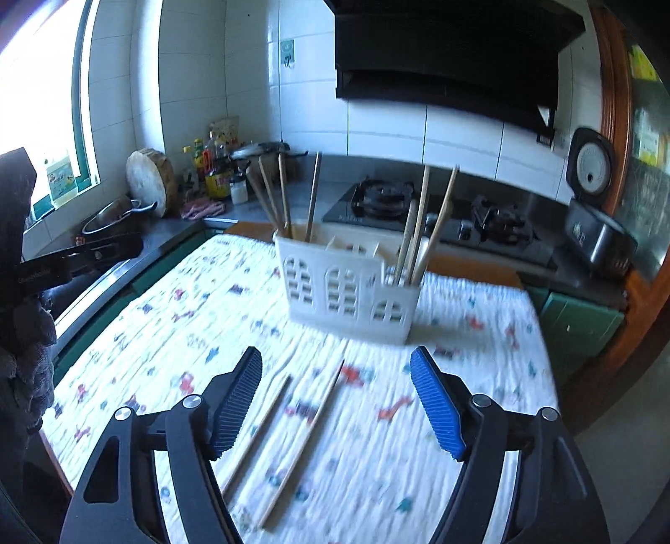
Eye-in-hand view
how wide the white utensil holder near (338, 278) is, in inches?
7.3 inches
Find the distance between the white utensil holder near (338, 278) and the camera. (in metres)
0.318 metres
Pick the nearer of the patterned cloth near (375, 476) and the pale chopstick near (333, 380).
The patterned cloth
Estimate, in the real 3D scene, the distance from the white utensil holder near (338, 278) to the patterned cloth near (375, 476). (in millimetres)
236 millimetres
